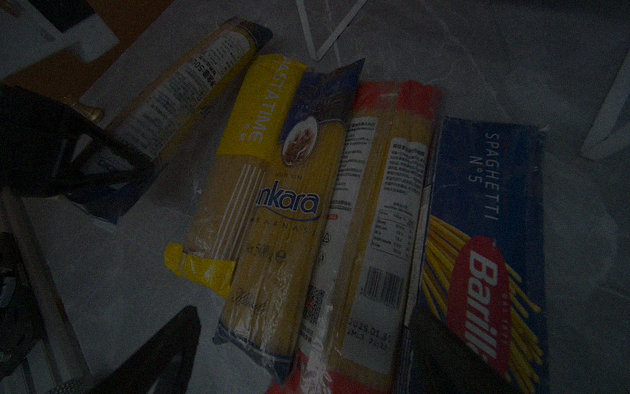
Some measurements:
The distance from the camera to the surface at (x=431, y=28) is 26.8 centimeters.
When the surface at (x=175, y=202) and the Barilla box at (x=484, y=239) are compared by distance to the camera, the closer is the Barilla box at (x=484, y=239).
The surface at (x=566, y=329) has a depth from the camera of 14.6 centimeters.
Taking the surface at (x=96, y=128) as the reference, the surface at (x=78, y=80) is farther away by 24.3 centimeters.
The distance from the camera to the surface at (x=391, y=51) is 27.1 centimeters.
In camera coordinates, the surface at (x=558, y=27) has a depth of 22.6 centimeters.
